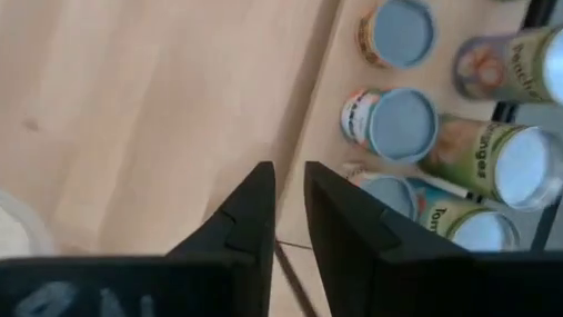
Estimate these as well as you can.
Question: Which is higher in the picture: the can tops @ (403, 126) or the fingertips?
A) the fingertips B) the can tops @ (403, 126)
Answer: B

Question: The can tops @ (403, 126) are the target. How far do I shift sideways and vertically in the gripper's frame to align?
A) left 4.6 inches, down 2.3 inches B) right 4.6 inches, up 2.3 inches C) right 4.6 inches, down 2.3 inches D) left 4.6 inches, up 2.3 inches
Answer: C

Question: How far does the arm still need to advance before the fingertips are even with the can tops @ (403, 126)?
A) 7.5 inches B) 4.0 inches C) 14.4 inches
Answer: A

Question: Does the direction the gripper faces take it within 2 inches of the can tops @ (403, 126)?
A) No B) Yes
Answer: A

